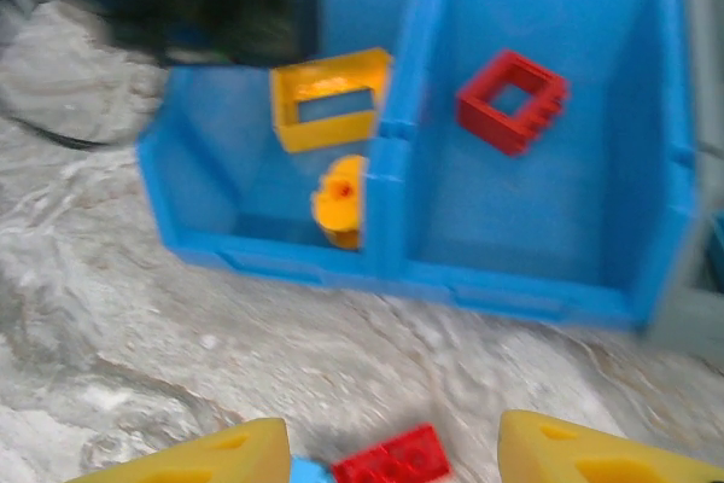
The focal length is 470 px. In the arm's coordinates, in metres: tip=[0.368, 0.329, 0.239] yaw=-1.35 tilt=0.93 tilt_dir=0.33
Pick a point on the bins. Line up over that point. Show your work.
Bins: at (483, 287)
Going straight down, the gripper lands at: (443, 477)
Offset right in the image ≈ 0.031 m
Offset up in the image ≈ 0.099 m
Image right, in the arm's axes = (cos(yaw), sin(yaw)) = (cos(-1.35), sin(-1.35)) = (0.219, -0.976)
Image up, in the arm's axes = (-sin(yaw), cos(yaw)) = (0.976, 0.219)
Move = offset right * image right + offset up * image up = 0.031 * (0.219, -0.976) + 0.099 * (0.976, 0.219) = (0.103, -0.009) m
New position = tip + move = (0.368, 0.329) + (0.103, -0.009) = (0.471, 0.320) m
Length of the move = sqrt(0.103^2 + (-0.009)^2) = 0.103 m
Lined up before moving (within 0.02 m)? 0.103 >= 0.02, so no
